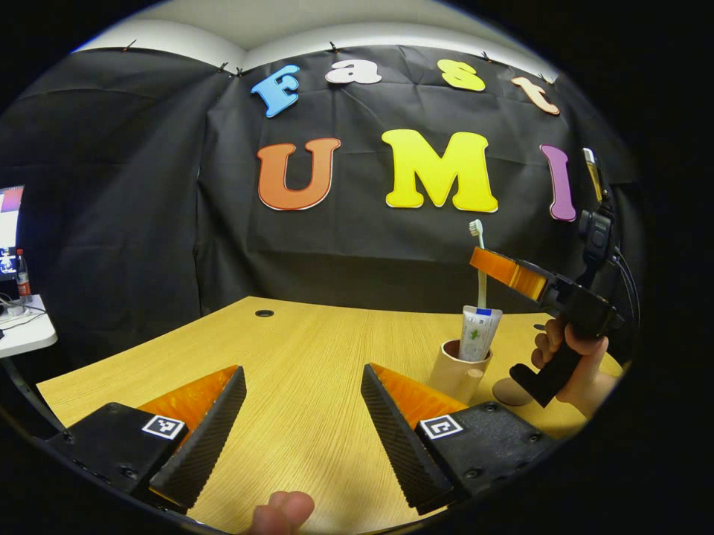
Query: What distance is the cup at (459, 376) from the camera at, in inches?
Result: It's about 10.1 in away.
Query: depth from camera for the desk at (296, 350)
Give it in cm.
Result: 42.9 cm or so.
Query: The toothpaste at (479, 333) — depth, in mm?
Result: That's 257 mm.
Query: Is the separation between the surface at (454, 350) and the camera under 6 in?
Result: no
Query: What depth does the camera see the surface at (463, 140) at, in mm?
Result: 621 mm from the camera.
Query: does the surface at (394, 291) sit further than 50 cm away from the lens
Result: yes
